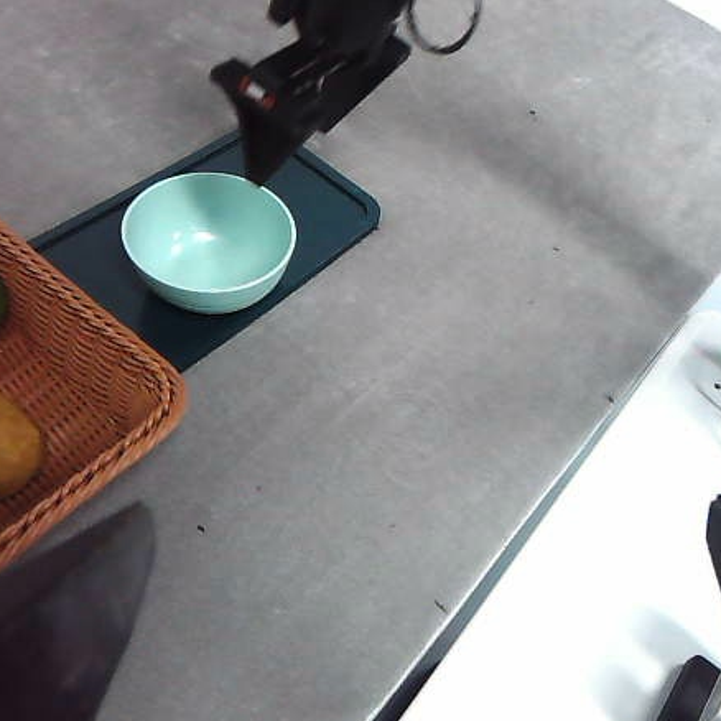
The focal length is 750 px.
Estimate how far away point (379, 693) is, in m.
0.439
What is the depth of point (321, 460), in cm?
51.9
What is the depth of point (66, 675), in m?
0.099
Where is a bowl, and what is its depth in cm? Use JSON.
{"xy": [208, 236], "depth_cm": 60.5}
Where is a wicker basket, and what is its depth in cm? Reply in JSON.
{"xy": [104, 397], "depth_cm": 49.5}
